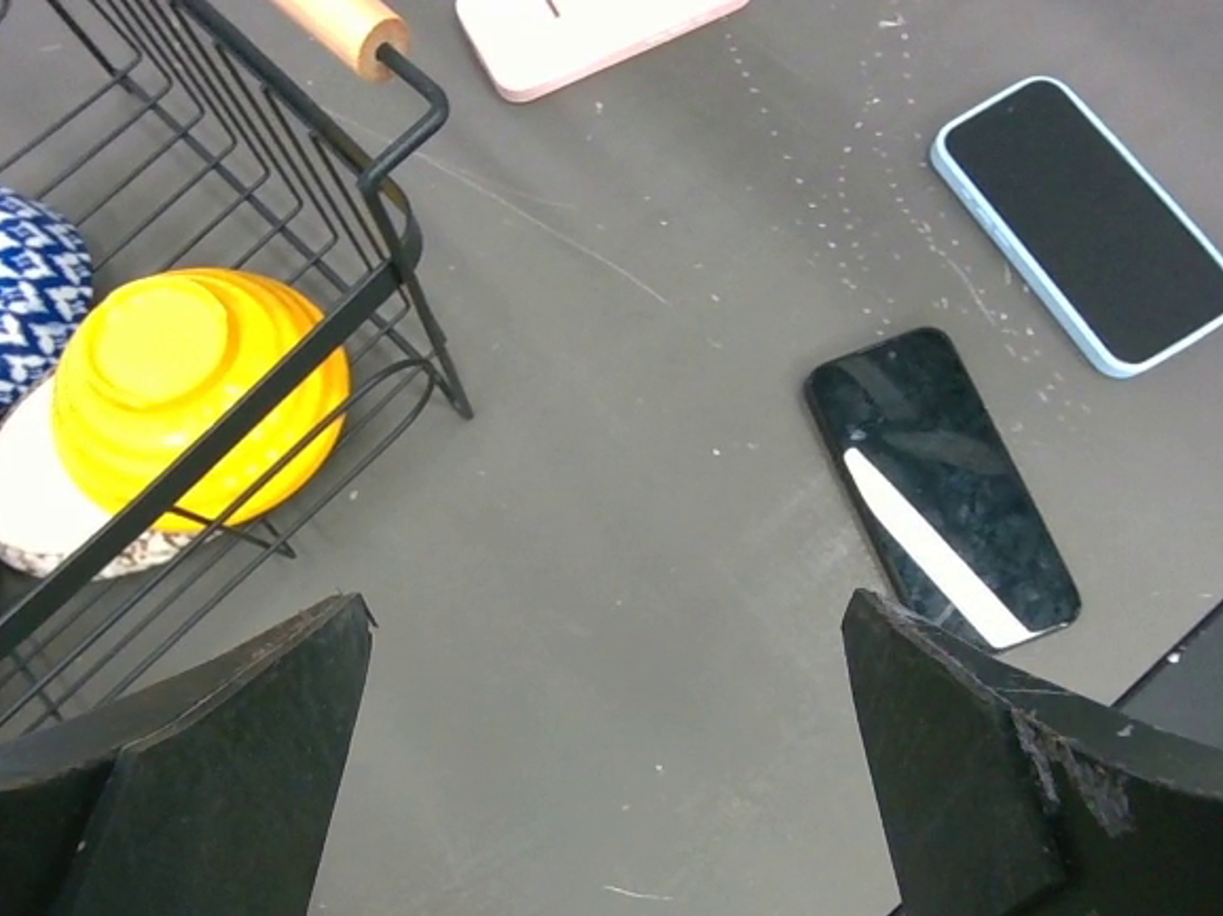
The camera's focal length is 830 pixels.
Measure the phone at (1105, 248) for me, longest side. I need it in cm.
15.2cm.
